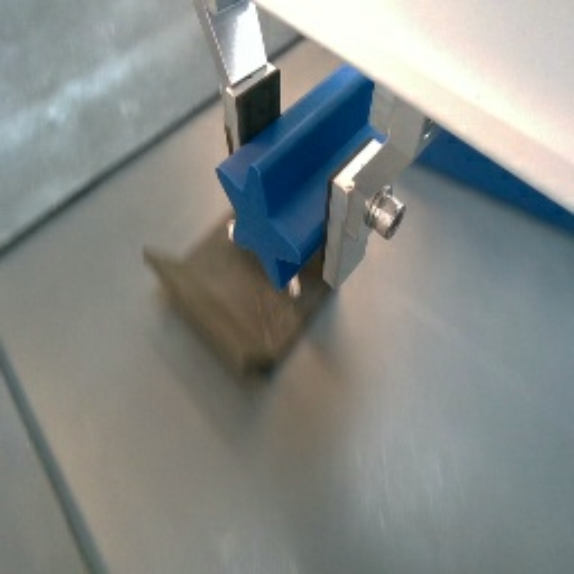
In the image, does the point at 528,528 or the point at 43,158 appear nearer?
the point at 528,528

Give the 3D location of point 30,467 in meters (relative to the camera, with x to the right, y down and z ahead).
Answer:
(-0.164, 0.089, 0.227)

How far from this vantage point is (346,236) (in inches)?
4.26

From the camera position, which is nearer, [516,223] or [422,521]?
[422,521]

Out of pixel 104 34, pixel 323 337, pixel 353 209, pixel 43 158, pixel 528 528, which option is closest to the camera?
pixel 353 209

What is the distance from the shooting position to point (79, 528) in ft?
0.72

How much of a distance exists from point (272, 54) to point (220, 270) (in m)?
0.31

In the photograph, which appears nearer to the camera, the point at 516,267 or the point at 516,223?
the point at 516,267

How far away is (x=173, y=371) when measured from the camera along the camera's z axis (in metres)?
0.27

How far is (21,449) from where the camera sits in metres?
0.23

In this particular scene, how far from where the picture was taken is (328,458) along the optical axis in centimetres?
22.7

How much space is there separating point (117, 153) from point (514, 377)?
415 mm

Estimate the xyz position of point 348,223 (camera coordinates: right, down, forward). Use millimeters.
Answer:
(20, -14, 105)

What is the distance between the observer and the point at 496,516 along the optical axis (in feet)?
0.66

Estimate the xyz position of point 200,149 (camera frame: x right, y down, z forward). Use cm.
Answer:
(-9.3, -12.1, 40.8)

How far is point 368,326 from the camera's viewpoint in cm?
27.3

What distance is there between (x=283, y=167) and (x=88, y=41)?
38.7 cm

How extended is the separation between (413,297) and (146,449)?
21.8 centimetres

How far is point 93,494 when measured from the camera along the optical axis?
0.23m

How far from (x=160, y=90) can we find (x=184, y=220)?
0.513ft

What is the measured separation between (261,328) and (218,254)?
0.07 m

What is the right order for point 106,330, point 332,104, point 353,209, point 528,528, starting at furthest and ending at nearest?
point 106,330 > point 528,528 > point 332,104 > point 353,209

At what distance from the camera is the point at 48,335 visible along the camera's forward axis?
296 millimetres
